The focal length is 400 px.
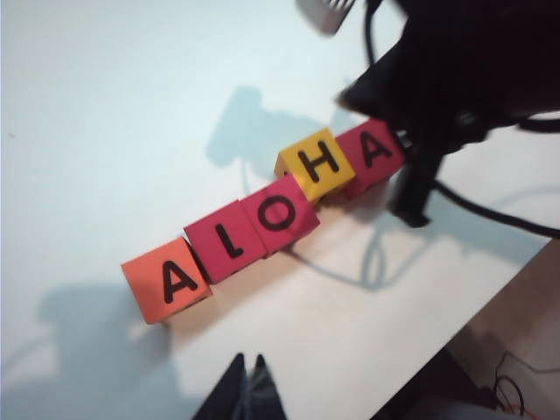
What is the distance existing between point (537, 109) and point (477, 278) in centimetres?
25.6

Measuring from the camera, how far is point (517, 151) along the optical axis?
0.422 m

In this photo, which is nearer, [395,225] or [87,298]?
[87,298]

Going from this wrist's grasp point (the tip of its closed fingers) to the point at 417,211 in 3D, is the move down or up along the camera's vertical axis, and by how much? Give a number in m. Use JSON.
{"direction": "up", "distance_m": 0.038}

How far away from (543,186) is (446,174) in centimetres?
10.6

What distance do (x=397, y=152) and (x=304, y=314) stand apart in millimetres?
168

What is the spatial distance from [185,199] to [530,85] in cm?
28.9

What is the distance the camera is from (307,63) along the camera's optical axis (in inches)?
16.15

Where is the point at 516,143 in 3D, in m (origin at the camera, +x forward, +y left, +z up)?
(0.424, -0.243, 0.071)

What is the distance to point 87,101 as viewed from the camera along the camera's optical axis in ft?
1.234

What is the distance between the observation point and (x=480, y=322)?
116.6 centimetres

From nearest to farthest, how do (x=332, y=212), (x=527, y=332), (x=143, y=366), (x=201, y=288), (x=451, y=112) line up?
(x=451, y=112) → (x=201, y=288) → (x=143, y=366) → (x=332, y=212) → (x=527, y=332)

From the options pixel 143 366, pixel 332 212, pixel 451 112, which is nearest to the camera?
pixel 451 112

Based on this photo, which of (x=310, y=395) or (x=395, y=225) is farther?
(x=395, y=225)

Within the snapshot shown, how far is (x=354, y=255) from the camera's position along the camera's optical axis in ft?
1.248

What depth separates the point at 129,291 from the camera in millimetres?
351

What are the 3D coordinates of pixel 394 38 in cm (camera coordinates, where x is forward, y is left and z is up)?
(42.7, -11.4, 18.4)

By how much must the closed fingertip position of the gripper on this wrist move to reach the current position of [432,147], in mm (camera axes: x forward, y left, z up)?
(100, -80, 69)

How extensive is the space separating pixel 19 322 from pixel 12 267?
0.047 metres

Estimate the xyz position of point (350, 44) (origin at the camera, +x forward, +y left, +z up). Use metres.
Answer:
(0.420, -0.066, 0.176)

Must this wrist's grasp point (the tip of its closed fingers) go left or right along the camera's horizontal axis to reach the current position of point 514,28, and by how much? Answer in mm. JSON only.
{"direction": "right", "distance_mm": 99}

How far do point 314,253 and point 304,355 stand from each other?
0.092 m

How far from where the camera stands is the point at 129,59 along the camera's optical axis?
388 millimetres

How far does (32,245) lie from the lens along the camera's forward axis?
0.349 meters

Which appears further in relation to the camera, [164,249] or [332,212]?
[332,212]

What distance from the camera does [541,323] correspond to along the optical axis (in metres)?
1.178

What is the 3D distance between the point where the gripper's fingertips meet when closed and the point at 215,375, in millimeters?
277
